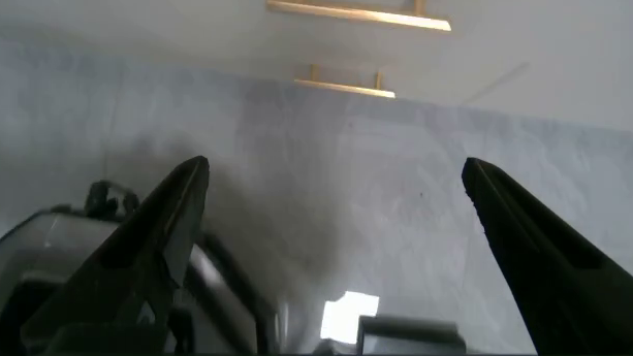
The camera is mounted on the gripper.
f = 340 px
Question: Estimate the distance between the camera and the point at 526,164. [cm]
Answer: 70.1

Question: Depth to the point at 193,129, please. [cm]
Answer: 69.3

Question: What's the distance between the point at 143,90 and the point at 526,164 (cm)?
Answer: 81.2

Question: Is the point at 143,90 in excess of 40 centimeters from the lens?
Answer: Yes.

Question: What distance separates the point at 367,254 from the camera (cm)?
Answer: 69.5

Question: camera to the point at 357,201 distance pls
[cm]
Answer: 70.3

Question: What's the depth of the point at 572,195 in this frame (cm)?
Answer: 70.1

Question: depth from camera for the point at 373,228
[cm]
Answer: 70.1

